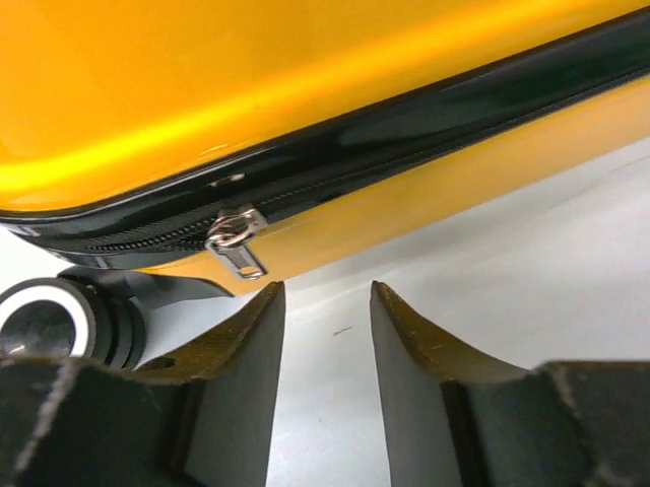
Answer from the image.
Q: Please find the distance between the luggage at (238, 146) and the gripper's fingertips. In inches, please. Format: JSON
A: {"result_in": 3}
